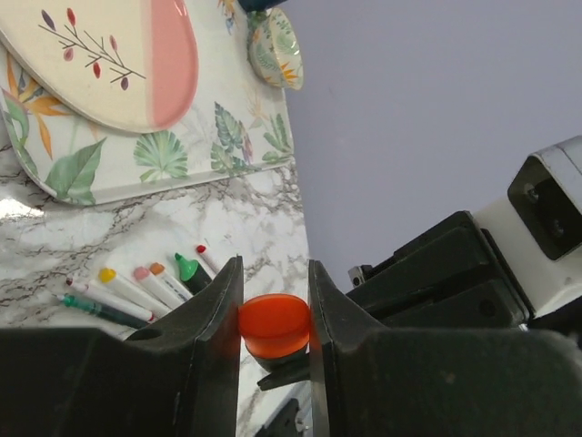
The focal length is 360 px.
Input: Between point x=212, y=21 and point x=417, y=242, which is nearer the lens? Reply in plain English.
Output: Point x=417, y=242, I think.
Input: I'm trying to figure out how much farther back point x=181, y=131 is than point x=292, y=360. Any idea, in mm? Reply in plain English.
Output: My estimate is 215 millimetres.
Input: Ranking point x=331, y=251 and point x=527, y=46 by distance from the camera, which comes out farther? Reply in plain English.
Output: Point x=331, y=251, it's more distant.
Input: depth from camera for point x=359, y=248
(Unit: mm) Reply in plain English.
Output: About 696 millimetres from the camera.
